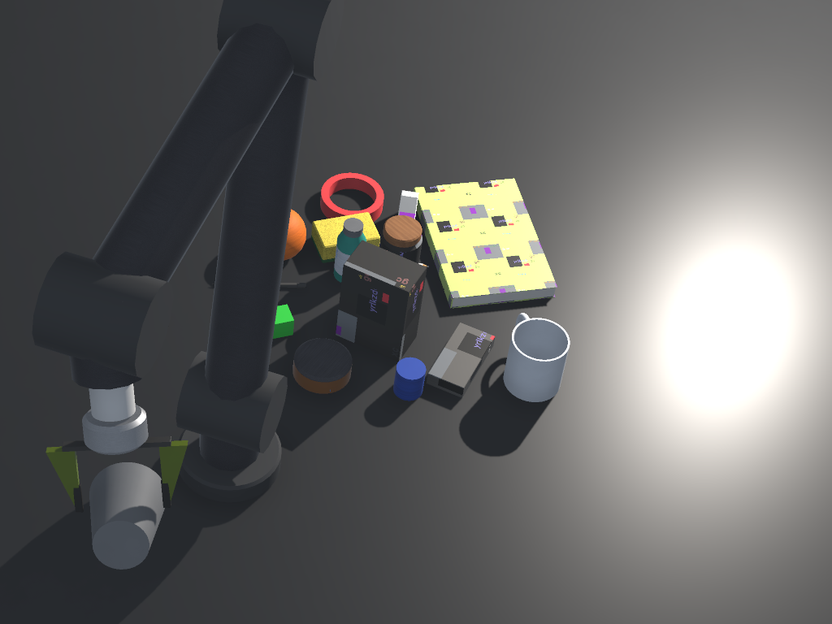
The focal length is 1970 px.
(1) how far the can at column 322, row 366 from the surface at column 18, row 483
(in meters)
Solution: ~0.46 m
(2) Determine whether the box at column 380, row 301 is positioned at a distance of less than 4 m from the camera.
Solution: Yes
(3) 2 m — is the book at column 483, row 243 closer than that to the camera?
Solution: No
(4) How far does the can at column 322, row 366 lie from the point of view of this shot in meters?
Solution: ~2.85 m
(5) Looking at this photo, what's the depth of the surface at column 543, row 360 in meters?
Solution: ~2.83 m
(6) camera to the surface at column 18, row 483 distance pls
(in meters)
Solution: ~2.69 m
